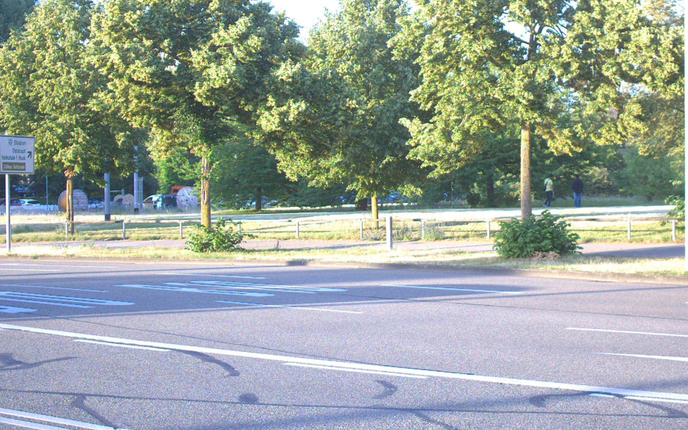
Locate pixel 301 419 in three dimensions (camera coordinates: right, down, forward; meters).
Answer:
(-0.30, 1.39, 8.60)

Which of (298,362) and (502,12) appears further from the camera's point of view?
(502,12)

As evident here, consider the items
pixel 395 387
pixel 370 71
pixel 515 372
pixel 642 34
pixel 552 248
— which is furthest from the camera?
pixel 370 71

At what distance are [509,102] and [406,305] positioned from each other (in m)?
12.1

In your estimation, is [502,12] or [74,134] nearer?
[502,12]

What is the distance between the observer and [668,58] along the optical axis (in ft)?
86.4

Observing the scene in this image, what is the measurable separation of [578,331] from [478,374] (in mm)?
3957

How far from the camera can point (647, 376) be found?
10.7 m

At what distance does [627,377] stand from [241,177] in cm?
6998

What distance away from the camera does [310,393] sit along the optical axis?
32.0ft

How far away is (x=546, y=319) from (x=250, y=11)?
19980mm

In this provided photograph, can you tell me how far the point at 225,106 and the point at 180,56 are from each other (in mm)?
1841

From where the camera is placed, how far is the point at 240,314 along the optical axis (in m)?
16.3

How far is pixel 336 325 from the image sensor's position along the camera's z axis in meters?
14.9

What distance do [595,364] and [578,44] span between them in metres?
16.0

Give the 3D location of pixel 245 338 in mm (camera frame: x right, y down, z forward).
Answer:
(-1055, 1319, 13479)

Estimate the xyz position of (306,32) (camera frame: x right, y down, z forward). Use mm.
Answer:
(-1041, -5053, 34954)

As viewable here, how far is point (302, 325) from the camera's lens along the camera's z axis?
48.8ft

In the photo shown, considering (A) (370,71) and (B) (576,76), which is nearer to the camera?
(B) (576,76)

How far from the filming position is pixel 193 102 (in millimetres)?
34553

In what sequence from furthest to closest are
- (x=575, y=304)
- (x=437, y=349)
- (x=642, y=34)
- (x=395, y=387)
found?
1. (x=642, y=34)
2. (x=575, y=304)
3. (x=437, y=349)
4. (x=395, y=387)

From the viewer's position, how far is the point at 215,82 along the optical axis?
1280 inches

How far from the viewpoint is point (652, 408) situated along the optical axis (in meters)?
9.14
